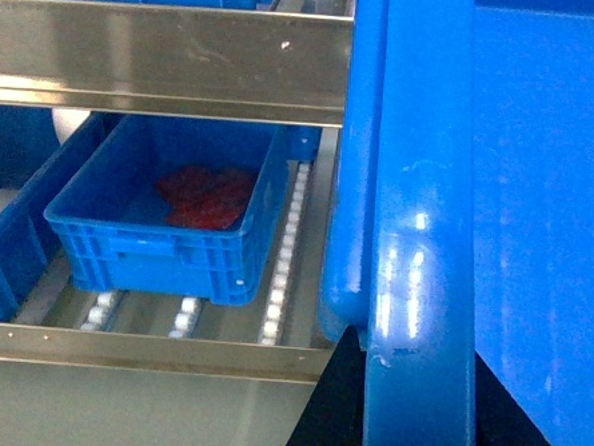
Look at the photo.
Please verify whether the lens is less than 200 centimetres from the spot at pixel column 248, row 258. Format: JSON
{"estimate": true}
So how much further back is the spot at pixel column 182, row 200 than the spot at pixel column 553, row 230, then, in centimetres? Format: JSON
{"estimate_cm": 76.4}
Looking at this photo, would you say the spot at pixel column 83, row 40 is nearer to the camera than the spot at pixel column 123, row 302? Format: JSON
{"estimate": true}
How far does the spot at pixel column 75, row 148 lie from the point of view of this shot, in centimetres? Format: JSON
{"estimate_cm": 95.1}
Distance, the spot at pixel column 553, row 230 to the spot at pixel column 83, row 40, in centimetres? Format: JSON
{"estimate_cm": 39.7}
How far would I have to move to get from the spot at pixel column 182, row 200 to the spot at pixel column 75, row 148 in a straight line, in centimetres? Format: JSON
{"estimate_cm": 19.4}
